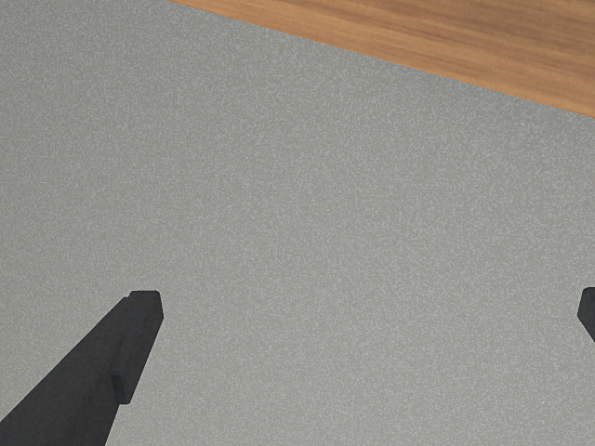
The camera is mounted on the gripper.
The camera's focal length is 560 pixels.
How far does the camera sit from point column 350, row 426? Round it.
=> About 14 inches
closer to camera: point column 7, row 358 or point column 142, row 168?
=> Point column 142, row 168
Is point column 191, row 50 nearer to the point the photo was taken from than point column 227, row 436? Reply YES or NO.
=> YES
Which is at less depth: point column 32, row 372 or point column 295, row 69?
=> Point column 295, row 69
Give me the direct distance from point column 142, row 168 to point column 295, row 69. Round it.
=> About 5 inches
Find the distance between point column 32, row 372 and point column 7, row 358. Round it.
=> About 1 inch
